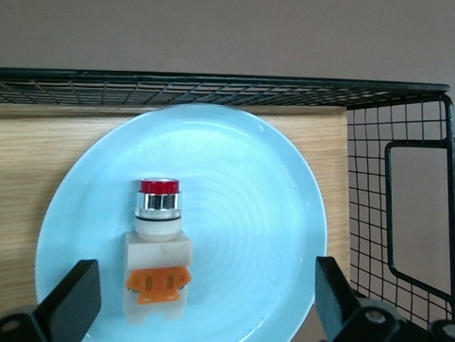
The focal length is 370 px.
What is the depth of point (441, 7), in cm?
57.4
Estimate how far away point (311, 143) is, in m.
0.280
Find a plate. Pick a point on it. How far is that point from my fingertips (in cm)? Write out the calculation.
Where the fingertips would meet: at (209, 266), depth ≈ 16.4 cm
Plate: at (251, 198), depth ≈ 25.4 cm
Forward = object depth - fingertip depth = 25.4 - 16.4 = 9.0 cm
Right of the fingertips ≈ 2.4 cm
Down from the fingertips ≈ -1.3 cm
Total distance = √(forward² + right² + down²) = √(9.0² + 2.4² + (-1.3)²) = 9.4 cm
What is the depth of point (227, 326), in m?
0.244
